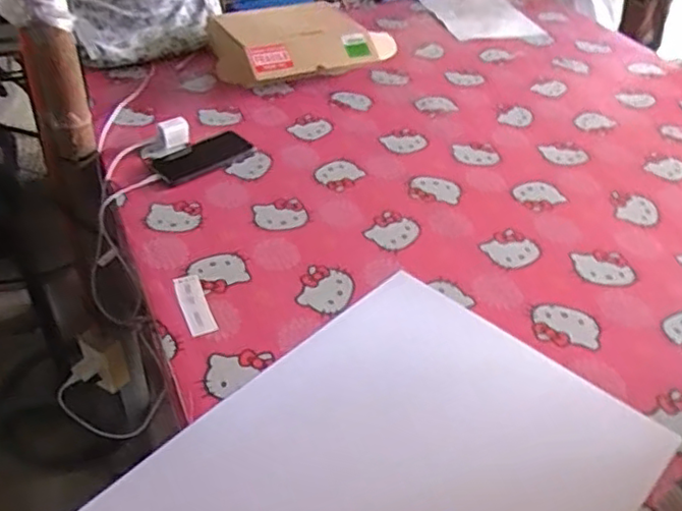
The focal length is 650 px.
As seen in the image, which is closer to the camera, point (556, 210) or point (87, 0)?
point (556, 210)

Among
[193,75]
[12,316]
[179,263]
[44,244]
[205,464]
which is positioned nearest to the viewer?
[205,464]

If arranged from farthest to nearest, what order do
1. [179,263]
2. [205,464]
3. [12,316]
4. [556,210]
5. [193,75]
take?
[12,316]
[193,75]
[556,210]
[179,263]
[205,464]

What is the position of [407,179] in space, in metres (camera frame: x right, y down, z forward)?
(0.105, -0.119, 1.035)

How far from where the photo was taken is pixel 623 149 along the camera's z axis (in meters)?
1.139

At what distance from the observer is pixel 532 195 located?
102.1 cm

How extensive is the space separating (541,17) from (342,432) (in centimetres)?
133.1

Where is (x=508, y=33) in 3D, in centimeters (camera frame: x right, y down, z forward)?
(37.5, -49.8, 149.7)

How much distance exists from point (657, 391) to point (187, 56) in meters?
1.024

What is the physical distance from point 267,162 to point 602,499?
692mm

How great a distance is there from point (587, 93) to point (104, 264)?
96.6cm

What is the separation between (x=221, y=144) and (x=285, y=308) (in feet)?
1.324

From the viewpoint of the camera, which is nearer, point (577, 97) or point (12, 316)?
point (577, 97)

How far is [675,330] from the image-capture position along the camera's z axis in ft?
2.631

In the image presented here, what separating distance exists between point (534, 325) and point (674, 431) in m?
0.190

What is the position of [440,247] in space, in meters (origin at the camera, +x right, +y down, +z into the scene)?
(0.138, -0.010, 0.907)

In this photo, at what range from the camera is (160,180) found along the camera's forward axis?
3.319ft

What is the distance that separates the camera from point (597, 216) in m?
0.984

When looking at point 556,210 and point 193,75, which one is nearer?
point 556,210

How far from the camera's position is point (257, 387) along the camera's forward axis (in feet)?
2.297

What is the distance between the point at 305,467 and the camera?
2.159ft

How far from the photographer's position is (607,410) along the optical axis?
2.290 ft

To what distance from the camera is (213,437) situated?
66.0 centimetres
